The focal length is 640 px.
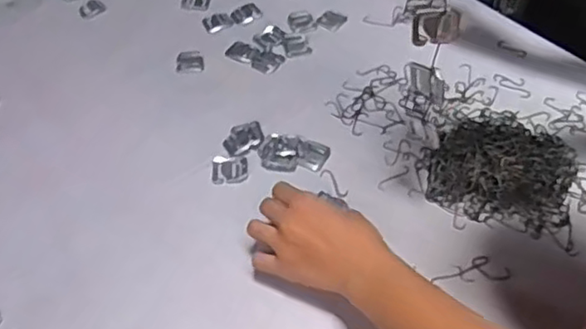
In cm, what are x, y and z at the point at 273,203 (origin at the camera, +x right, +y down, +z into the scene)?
(-1.6, 3.3, 55.1)

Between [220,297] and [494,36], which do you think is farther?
[494,36]

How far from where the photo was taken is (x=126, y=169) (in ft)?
2.095

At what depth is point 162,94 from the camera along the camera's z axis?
0.710m

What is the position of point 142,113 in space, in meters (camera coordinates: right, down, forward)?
(-0.160, -0.054, 0.693)

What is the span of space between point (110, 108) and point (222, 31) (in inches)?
6.76

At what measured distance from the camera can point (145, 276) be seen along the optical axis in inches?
22.21

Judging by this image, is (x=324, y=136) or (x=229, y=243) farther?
(x=324, y=136)

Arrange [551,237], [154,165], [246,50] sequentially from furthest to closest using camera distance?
[246,50] → [154,165] → [551,237]

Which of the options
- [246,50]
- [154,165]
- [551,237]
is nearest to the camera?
[551,237]

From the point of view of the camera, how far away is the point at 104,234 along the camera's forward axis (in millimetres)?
589

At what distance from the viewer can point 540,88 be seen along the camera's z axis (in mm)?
706

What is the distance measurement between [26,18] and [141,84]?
20.9 centimetres

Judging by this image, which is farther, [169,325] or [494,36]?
[494,36]

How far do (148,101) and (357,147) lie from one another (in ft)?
0.761

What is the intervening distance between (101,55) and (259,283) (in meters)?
0.358

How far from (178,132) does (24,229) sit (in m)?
0.173

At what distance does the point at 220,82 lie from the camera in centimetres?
72.8

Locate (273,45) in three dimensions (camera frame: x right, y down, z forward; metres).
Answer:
(-0.023, -0.140, 0.758)

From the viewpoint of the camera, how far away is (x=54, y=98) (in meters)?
0.706

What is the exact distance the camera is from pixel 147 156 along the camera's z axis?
65.1 cm

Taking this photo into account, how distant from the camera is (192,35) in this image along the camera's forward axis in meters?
0.778

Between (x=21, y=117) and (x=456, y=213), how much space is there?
1.503ft
